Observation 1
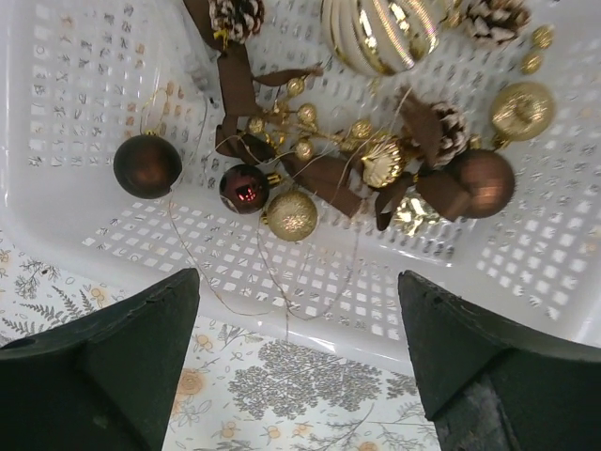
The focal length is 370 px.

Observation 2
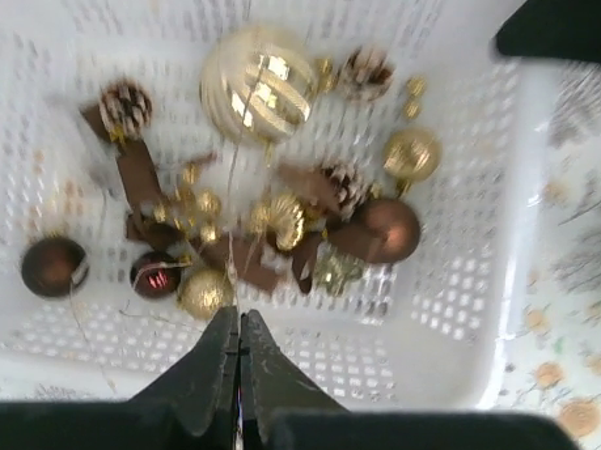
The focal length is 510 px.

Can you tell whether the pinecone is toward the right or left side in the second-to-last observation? Right
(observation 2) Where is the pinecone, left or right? Left
